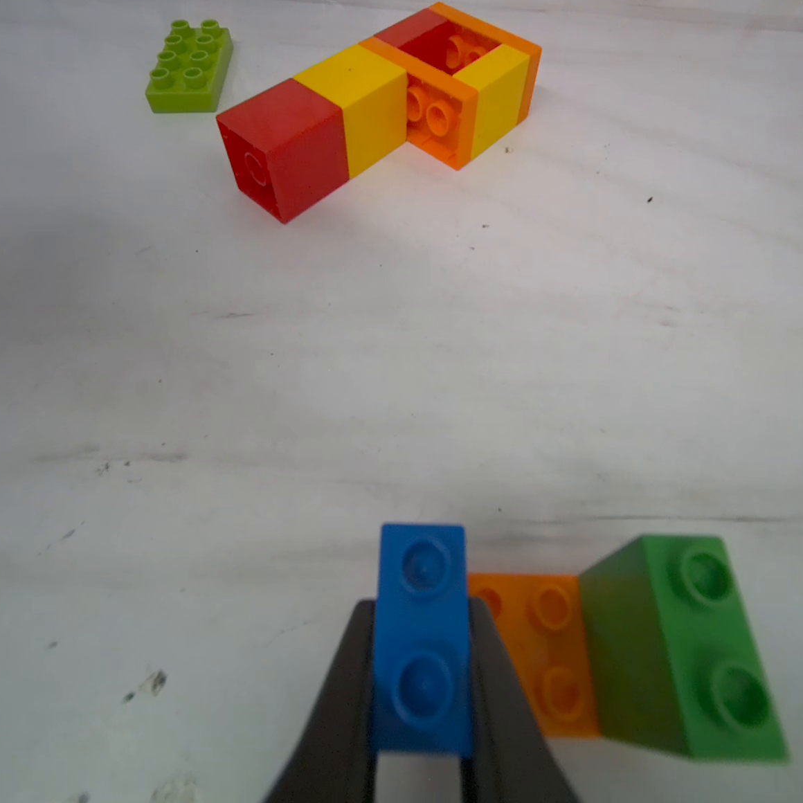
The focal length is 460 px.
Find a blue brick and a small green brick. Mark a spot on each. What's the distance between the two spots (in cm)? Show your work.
Blue brick: pixel (421, 625), depth ≈ 7.7 cm
Small green brick: pixel (185, 83), depth ≈ 22.9 cm
Difference across the image ≈ 20.6 cm
Depth difference = 22.9 − 7.7 = 15.2 cm
Straight-line distance = √(difference across the image² + depth difference²) = √(20.6² + 15.2²) = 25.6 cm
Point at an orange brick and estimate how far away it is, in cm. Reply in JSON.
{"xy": [531, 602], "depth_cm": 10.5}
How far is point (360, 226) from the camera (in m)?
0.196
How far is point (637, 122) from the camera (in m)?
0.242
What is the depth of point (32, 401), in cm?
15.0
